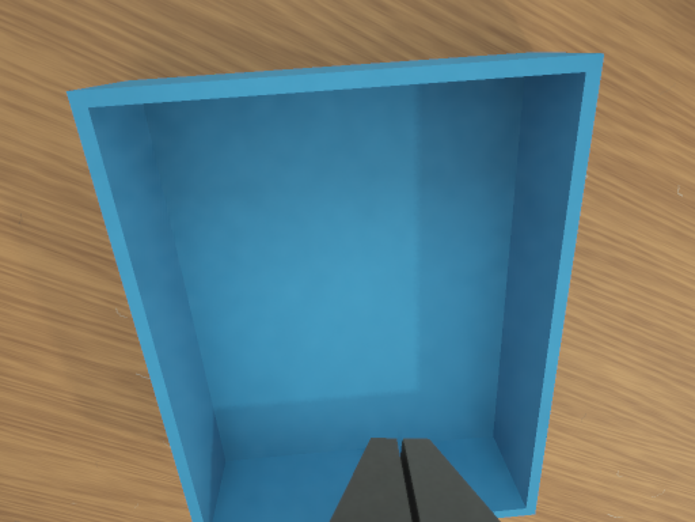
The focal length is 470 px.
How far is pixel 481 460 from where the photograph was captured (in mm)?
191

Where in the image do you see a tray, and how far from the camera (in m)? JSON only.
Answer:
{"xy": [346, 265], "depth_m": 0.164}

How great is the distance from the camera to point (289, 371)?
0.595ft

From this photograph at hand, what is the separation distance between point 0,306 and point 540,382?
0.609ft

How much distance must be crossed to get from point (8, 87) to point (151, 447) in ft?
0.47

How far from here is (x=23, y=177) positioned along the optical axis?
0.486 feet

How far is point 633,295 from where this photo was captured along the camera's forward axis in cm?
18.0

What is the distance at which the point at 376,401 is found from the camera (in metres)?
0.19

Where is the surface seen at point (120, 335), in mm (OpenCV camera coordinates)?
(-84, 27, 174)

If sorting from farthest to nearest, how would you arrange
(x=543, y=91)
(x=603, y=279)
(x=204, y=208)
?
(x=603, y=279) → (x=204, y=208) → (x=543, y=91)

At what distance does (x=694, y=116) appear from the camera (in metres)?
0.15

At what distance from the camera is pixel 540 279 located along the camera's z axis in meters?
0.14

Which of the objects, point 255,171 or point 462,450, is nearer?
point 255,171

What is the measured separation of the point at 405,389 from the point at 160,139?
12.7cm

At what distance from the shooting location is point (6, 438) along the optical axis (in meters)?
0.19

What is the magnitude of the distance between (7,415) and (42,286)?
2.48 inches

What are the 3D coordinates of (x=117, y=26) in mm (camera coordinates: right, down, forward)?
(-65, -66, 133)

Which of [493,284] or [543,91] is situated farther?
[493,284]
